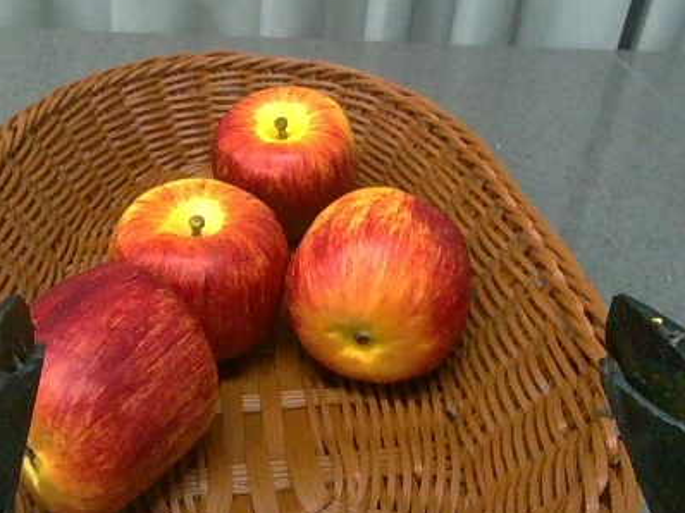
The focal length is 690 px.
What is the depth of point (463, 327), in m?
0.252
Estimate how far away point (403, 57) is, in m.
0.605
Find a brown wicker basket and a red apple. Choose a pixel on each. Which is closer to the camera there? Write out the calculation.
Brown wicker basket: pixel (489, 460), depth: about 22.6 cm
Red apple: pixel (198, 233), depth: about 25.3 cm
Compare the depths: 22.6 < 25.3
Closer to the camera: brown wicker basket
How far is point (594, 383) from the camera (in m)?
0.204
